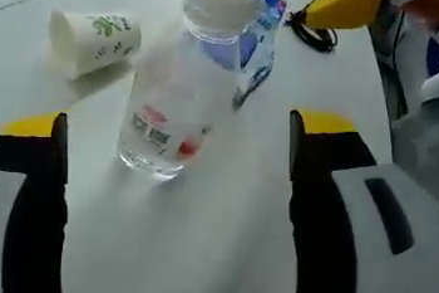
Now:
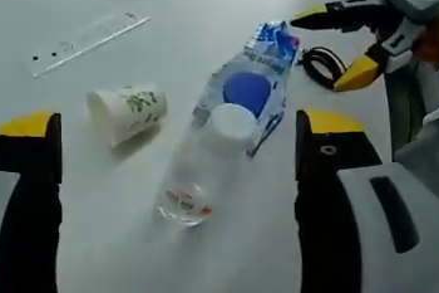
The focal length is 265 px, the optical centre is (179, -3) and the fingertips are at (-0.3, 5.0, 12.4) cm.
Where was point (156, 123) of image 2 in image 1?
[126, 58]
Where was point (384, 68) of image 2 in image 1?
out of view
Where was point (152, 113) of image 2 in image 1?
[122, 42]
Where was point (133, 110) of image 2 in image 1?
[100, 33]
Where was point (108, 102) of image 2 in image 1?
[73, 24]
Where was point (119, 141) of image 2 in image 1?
[81, 72]
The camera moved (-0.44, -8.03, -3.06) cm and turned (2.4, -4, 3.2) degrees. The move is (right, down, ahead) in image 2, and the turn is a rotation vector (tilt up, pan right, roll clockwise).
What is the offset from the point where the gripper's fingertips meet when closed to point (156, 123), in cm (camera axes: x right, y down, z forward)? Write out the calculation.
Match in image 1: (126, 58)
Lens distortion: too large to triangulate
Depth ≈ 31.1 cm
Right of the camera ≈ -3.0 cm
Down from the camera ≈ 16.1 cm
Offset = (right, down, depth) - fingertips = (-3.0, 16.1, 31.1) - (-0.3, 5.0, 12.4) = (-2.7, 11.1, 18.7) cm
Between the fingers? no
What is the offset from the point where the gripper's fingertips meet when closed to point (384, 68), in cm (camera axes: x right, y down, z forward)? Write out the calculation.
Match in image 1: out of view, so can't triangulate
Depth ≈ 19.0 cm
Right of the camera ≈ 19.7 cm
Down from the camera ≈ 6.8 cm
Offset = (right, down, depth) - fingertips = (19.7, 6.8, 19.0) - (-0.3, 5.0, 12.4) = (20.0, 1.8, 6.6) cm
Between the fingers? no
